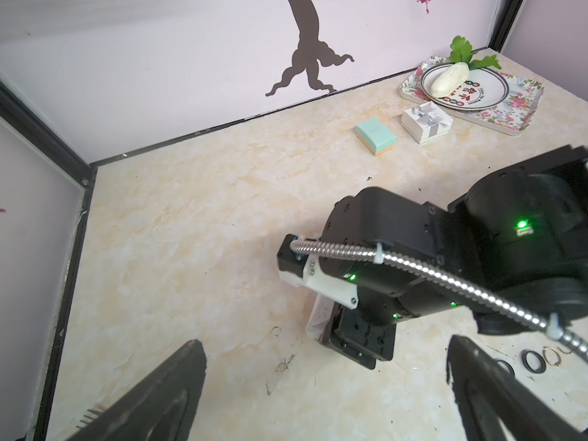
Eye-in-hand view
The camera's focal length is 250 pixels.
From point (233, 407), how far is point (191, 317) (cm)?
Approx. 13.2 cm.
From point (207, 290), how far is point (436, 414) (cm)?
Approx. 34.3 cm.
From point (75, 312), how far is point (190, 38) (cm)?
Approx. 49.6 cm.
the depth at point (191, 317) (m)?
Approx. 0.398 m.
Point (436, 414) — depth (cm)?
Approx. 27.8 cm.
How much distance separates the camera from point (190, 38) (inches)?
Approx. 20.4 in.
